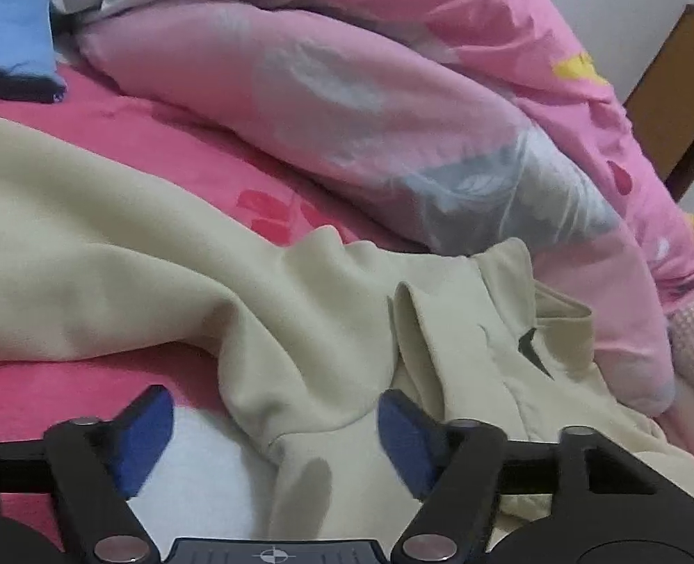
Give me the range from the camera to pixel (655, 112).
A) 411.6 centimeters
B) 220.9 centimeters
B)
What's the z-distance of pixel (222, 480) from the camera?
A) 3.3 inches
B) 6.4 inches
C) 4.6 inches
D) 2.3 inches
B)
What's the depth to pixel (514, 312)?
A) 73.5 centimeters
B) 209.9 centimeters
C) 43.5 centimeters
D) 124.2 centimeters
C)
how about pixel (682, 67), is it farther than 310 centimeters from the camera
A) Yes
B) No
B)
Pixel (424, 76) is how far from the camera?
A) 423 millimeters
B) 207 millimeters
A)
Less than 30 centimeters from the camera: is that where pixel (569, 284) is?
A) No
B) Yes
A)
